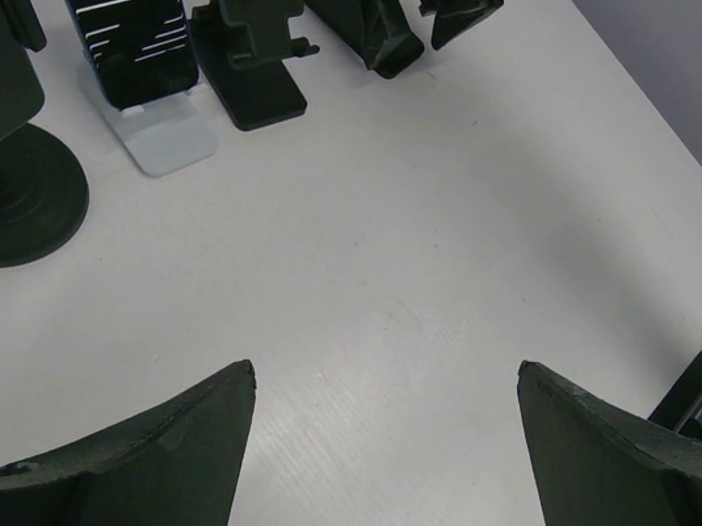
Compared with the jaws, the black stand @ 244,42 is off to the left.
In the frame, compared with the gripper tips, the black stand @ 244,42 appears higher.
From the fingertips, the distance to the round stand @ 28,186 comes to 13.2in.
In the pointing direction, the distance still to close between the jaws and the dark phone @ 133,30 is 10.7in.
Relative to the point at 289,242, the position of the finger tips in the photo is lower.
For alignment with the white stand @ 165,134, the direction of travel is left.
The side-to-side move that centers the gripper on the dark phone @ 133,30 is 6.6in left.
